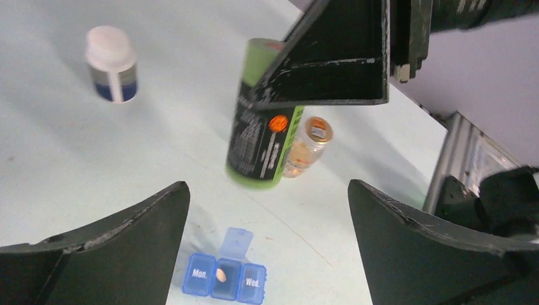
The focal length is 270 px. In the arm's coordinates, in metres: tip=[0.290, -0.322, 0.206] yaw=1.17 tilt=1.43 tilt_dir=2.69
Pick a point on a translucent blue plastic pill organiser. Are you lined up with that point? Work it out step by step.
Translucent blue plastic pill organiser: pixel (223, 279)
Spot straight below the gripper: (211, 255)
Error right in the image ≈ 0.014 m
Error up in the image ≈ -0.025 m
Image right, in the arm's axes = (cos(yaw), sin(yaw)) = (cos(1.17), sin(1.17)) = (0.390, 0.921)
Image up, in the arm's axes = (-sin(yaw), cos(yaw)) = (-0.921, 0.390)
Move = error right × image right + error up × image up = 0.014 × (0.390, 0.921) + (-0.025) × (-0.921, 0.390) = (0.028, 0.003) m
Goal = tip + move = (0.290, -0.322) + (0.028, 0.003) = (0.318, -0.319) m
Length of the move = √(0.028² + 0.003²) = 0.028 m
Lined up (within 0.02 m)? 0.028 ≥ 0.02, so no
